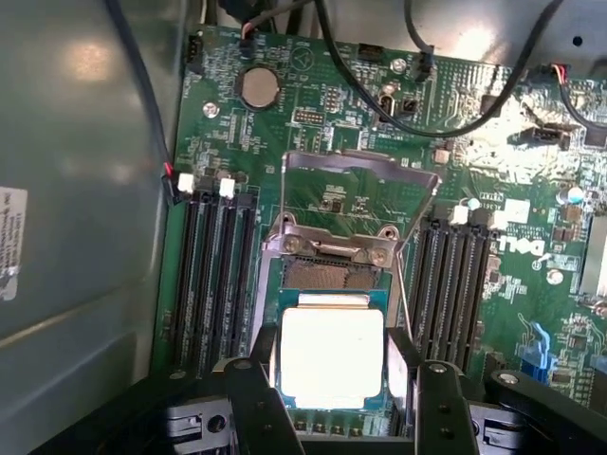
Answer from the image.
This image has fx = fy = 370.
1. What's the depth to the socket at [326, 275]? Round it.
About 8 in.
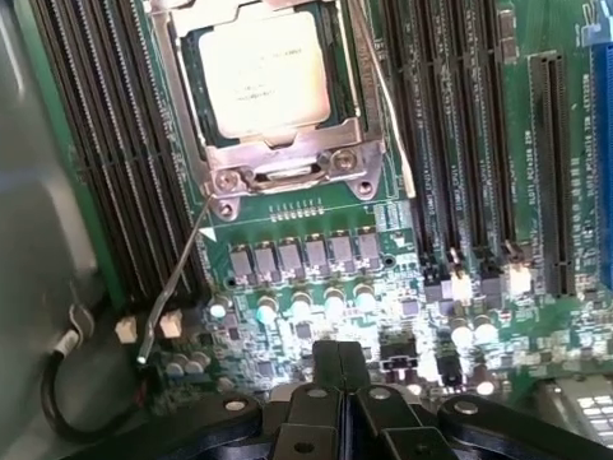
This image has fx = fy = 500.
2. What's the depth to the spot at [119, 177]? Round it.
About 8 in.
